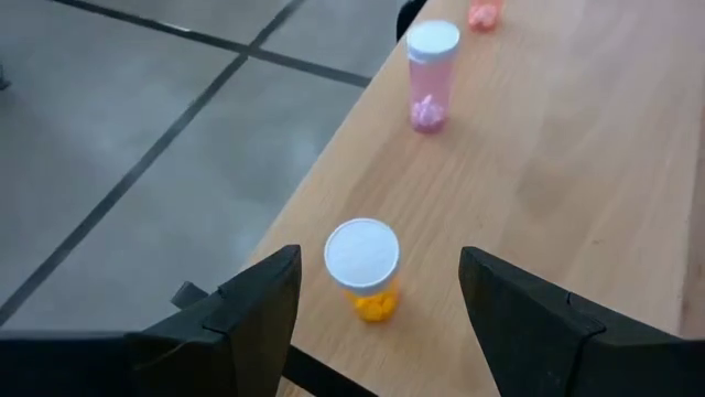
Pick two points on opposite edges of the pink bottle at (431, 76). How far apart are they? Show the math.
Physical size ≈ 2.1 cm
Edges: (411, 76), (452, 76)
Apparent size = 452 − 411 = 41 px
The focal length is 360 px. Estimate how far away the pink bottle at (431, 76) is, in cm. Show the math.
Distance = focal length × physical size / apparent size = 360 × 2.1 / 41 = 18.4 cm
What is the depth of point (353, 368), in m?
0.159
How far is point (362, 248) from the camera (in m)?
0.123
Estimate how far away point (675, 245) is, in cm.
16.4
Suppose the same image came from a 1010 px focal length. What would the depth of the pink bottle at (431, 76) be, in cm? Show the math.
Distance = focal length × physical size / apparent size = 1010 × 2.1 / 41 = 51.7 cm
